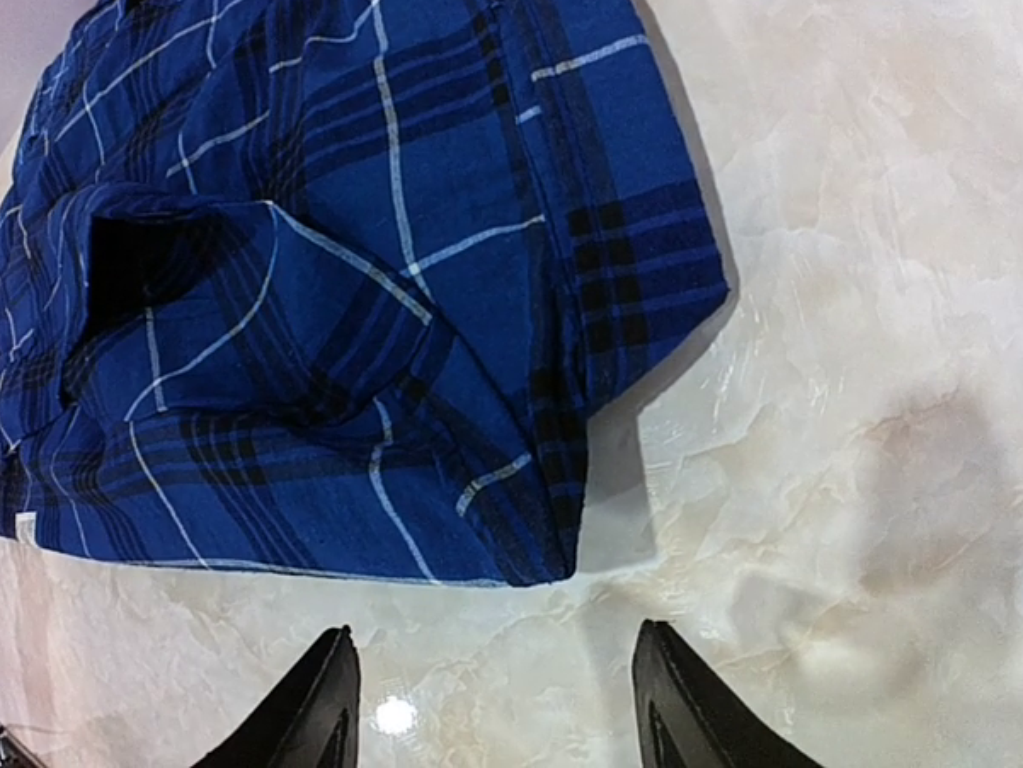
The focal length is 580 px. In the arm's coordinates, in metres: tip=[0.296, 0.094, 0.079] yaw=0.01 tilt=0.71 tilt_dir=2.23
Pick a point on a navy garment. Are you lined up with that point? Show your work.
Navy garment: pixel (353, 222)
Going straight down, the gripper lands at: (610, 566)
Offset right in the image ≈ -0.071 m
Offset up in the image ≈ 0.106 m
Image right, in the arm's axes = (cos(yaw), sin(yaw)) = (cos(0.01), sin(0.01)) = (1.000, 0.010)
Image up, in the arm's axes = (-sin(yaw), cos(yaw)) = (-0.010, 1.000)
Move = offset right * image right + offset up * image up = -0.071 * (1.000, 0.010) + 0.106 * (-0.010, 1.000) = (-0.072, 0.105) m
Target = tip + move = (0.296, 0.094) + (-0.072, 0.105) = (0.224, 0.199) m
Distance to move = sqrt((-0.072)^2 + 0.105^2) = 0.127 m
Lined up (within 0.02 m)? 0.127 >= 0.02, so no
